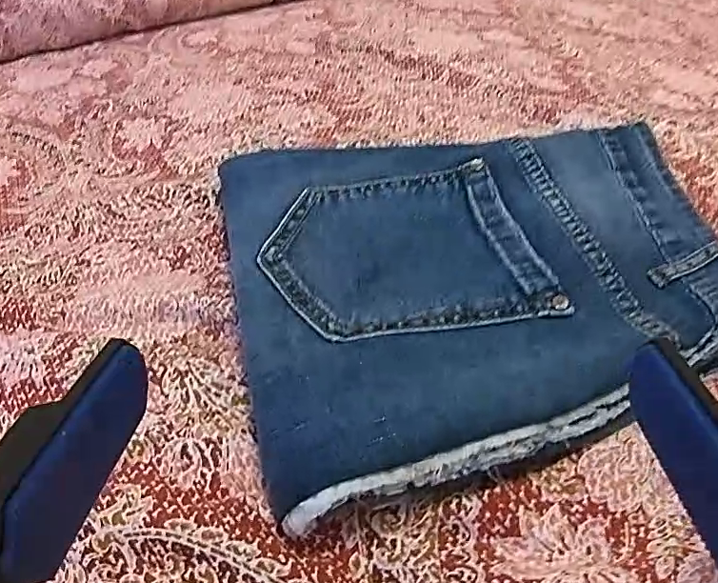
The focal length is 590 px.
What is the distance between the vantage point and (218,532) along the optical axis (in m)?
0.192

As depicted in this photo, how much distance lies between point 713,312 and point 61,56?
2.357 feet

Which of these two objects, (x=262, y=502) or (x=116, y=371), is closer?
(x=116, y=371)

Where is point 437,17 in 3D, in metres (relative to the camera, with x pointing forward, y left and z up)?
(0.673, -0.098, 0.341)

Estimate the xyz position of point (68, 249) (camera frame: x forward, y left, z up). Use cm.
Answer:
(32.4, 17.6, 2.0)

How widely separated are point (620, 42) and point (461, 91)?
11.39 inches

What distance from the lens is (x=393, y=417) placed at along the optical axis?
20.6 centimetres

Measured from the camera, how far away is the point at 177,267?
313 mm

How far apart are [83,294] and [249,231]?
0.100 meters

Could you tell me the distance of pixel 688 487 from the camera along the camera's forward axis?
0.283 feet

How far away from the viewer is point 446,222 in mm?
291

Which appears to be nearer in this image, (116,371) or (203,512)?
(116,371)

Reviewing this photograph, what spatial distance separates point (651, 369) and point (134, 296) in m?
0.257

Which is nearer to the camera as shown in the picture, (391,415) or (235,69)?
(391,415)

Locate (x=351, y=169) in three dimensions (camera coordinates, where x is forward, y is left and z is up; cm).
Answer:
(32.3, 0.4, 6.8)

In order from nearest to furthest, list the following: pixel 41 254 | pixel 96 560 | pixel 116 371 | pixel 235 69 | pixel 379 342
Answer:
1. pixel 116 371
2. pixel 96 560
3. pixel 379 342
4. pixel 41 254
5. pixel 235 69

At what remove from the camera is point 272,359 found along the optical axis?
0.235 m

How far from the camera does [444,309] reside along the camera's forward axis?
250 mm

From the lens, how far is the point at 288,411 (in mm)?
214

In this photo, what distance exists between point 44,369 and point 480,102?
1.298ft

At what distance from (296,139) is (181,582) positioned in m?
0.330

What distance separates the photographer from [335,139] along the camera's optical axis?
42.7 cm

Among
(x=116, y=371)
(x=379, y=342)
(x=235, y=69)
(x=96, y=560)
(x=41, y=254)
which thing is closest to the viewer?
(x=116, y=371)
